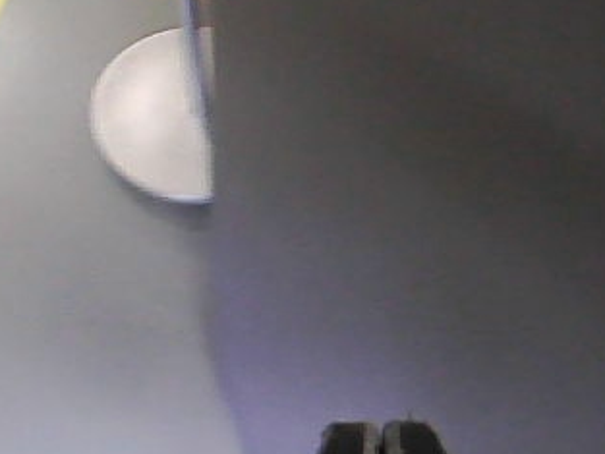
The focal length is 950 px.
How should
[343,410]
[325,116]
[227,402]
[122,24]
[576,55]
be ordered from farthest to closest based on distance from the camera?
[122,24] → [227,402] → [343,410] → [325,116] → [576,55]

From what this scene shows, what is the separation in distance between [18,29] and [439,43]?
3.681 ft

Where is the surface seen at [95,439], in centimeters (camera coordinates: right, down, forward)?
(-23.5, 24.5, 111.4)

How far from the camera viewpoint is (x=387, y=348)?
518 millimetres

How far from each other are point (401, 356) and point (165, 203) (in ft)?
2.577

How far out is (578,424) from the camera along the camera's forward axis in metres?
0.345

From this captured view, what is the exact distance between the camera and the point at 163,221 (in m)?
1.244

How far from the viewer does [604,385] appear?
321 millimetres

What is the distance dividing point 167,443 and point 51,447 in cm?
12.7

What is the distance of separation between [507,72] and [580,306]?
8.4cm

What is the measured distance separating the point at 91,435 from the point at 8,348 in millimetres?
169

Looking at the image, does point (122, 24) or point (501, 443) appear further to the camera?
point (122, 24)

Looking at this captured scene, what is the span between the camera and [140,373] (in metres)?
1.160

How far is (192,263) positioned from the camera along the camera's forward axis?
1.224 metres

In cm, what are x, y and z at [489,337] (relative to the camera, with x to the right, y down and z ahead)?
(7.8, 4.6, 39.3)

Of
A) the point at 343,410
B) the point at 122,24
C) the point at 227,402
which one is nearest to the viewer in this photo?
the point at 343,410

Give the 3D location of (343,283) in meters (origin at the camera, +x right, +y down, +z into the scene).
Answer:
(0.024, 0.033, 0.559)

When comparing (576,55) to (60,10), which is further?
(60,10)

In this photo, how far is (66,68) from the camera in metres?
1.349

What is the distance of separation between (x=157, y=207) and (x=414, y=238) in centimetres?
84.3

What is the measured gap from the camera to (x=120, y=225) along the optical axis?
4.075 feet

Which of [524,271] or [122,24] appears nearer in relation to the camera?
[524,271]

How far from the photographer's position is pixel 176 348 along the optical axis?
1186 mm
